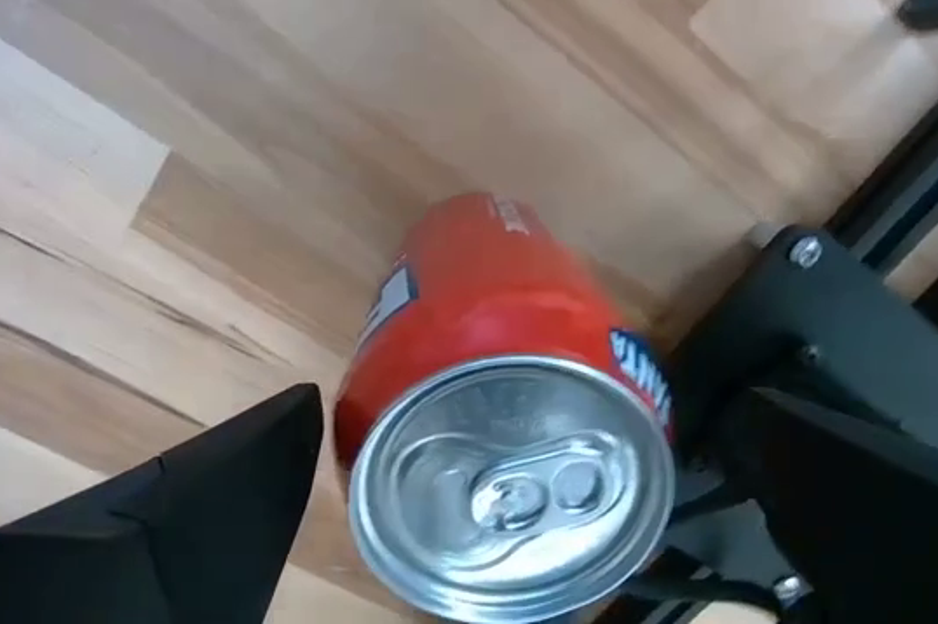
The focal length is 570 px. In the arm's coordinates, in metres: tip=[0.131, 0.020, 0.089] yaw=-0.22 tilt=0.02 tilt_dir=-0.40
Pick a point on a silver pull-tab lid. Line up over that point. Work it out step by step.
Silver pull-tab lid: pixel (509, 459)
Where the gripper would land: (549, 406)
Gap right in the picture ≈ -0.007 m
Gap up in the picture ≈ -0.004 m
Picture right, in the arm's axes = (cos(yaw), sin(yaw)) = (cos(-0.22), sin(-0.22)) = (0.976, -0.218)
Picture up, in the arm's axes = (-sin(yaw), cos(yaw)) = (0.218, 0.976)
Move = gap right * picture right + gap up * picture up = -0.007 * (0.976, -0.218) + (-0.004) * (0.218, 0.976) = (-0.008, -0.002) m
New position = tip + move = (0.131, 0.020) + (-0.008, -0.002) = (0.123, 0.018) m
Distance to move = sqrt((-0.008)^2 + (-0.002)^2) = 0.008 m
Already lined up (within 0.02 m)? 0.008 < 0.02, so yes
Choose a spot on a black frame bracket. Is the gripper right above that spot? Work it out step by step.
Black frame bracket: pixel (876, 373)
Where the gripper would land: (549, 406)
Gap right in the picture ≈ 0.132 m
Gap up in the picture ≈ -0.038 m (as if seen from straight overhead; perspective puts the point's pixel above the landing spot)
Picture right, in the arm's axes = (cos(yaw), sin(yaw)) = (cos(-0.22), sin(-0.22)) = (0.976, -0.218)
Picture up, in the arm's axes = (-sin(yaw), cos(yaw)) = (0.218, 0.976)
Move = gap right * picture right + gap up * picture up = 0.132 * (0.976, -0.218) + (-0.038) * (0.218, 0.976) = (0.121, -0.066) m
New position = tip + move = (0.131, 0.020) + (0.121, -0.066) = (0.252, -0.046) m
Distance to move = sqrt(0.121^2 + (-0.066)^2) = 0.138 m
Lined up (within 0.02 m)? 0.138 >= 0.02, so no
